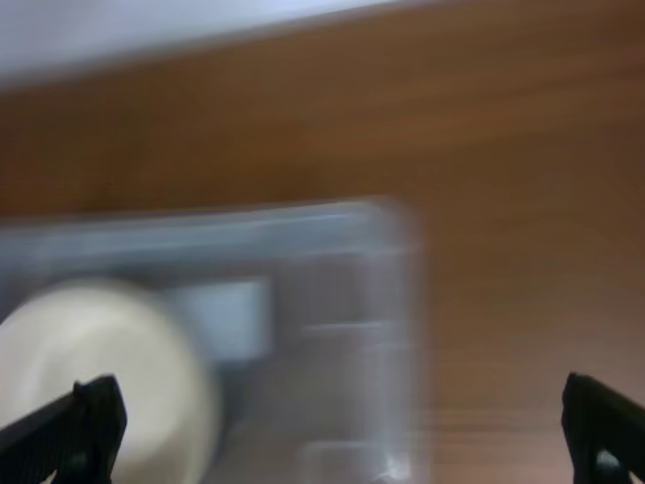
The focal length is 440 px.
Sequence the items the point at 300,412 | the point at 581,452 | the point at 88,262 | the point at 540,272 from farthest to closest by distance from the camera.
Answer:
1. the point at 88,262
2. the point at 300,412
3. the point at 540,272
4. the point at 581,452

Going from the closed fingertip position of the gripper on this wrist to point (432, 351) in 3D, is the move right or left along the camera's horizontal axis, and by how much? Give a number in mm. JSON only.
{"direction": "right", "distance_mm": 94}

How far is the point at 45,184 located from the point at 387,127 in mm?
370

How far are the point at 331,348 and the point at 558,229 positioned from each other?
22.5 centimetres

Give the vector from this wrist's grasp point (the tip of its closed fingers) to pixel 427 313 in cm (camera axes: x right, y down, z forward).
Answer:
(9.2, 2.9, 29.0)

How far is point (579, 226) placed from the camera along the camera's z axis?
367 millimetres

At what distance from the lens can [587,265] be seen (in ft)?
1.190

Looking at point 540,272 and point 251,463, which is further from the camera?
point 251,463

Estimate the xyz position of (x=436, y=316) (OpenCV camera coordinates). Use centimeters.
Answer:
(10.1, 6.6, 38.3)

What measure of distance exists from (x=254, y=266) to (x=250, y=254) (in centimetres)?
1.2

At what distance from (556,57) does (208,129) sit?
335 millimetres

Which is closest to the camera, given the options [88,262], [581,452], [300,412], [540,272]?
[581,452]

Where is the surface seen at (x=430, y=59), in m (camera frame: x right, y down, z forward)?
(0.102, -0.171, 0.406)

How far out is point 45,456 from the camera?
0.075 meters

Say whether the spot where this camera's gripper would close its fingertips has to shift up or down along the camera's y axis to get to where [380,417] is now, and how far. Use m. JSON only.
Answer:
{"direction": "down", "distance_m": 0.120}

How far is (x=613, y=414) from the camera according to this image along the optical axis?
0.075m

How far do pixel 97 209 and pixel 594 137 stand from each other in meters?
0.483

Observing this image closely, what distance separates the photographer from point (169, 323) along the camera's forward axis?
40.4 centimetres

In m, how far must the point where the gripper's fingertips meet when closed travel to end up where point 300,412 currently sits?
0.325

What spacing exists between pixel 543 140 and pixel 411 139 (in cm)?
11.6

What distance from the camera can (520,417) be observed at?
1.190ft

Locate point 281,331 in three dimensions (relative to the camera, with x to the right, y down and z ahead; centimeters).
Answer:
(-3.8, 8.3, 40.6)

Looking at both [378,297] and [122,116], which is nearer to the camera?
[378,297]

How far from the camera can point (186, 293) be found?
426mm

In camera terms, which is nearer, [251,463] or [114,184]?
[251,463]

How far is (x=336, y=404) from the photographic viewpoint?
0.391 metres

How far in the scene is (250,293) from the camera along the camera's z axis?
0.414 meters
